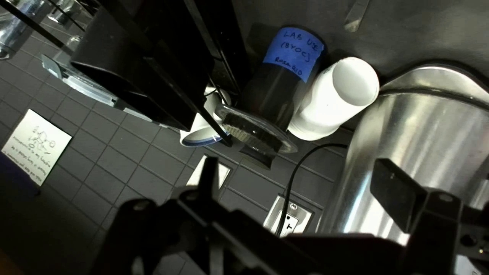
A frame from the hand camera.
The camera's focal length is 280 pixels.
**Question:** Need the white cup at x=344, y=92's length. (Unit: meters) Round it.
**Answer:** ~0.12m

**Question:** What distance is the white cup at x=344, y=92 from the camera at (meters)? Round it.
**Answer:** ~0.29m

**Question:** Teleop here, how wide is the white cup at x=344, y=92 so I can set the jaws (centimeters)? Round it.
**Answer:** ~6cm

